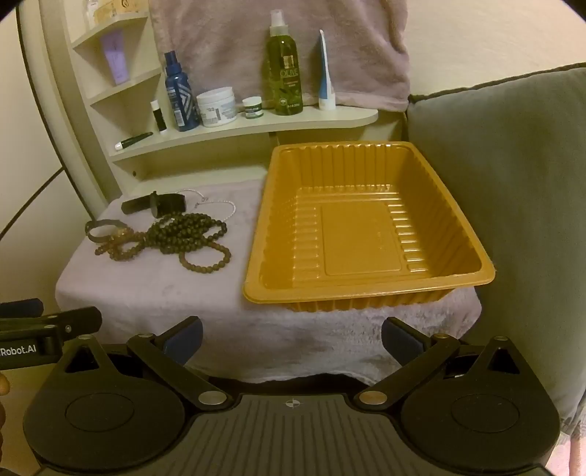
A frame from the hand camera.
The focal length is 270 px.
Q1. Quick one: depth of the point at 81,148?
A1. Around 19.2 in.

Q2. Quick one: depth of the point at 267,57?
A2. Around 14.3 in.

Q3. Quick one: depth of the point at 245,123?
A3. Around 15.6 in.

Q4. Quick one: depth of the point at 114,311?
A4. Around 11.8 in.

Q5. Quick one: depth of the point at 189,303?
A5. Around 10.9 in.

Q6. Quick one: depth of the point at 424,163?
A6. Around 12.2 in.

